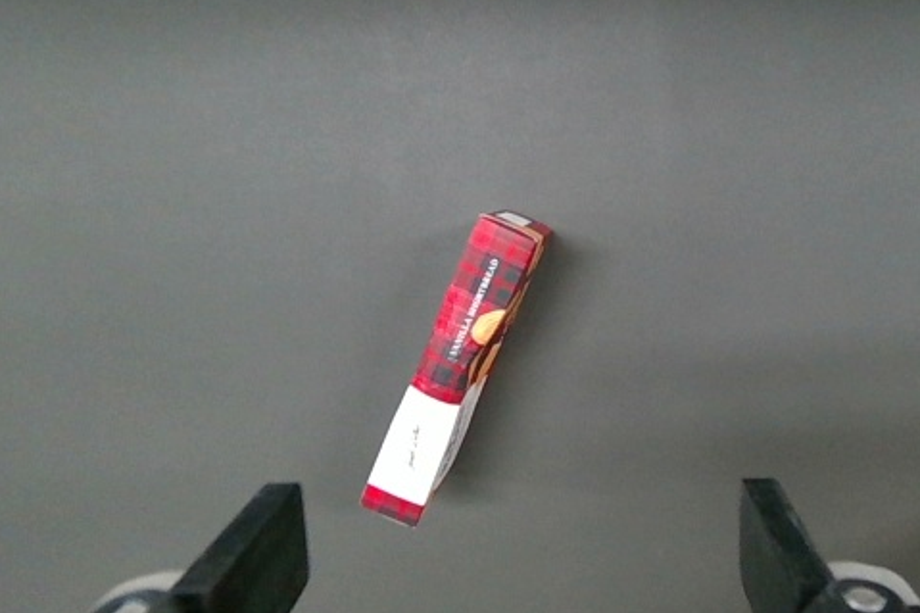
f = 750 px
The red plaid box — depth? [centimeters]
48.0 centimeters.
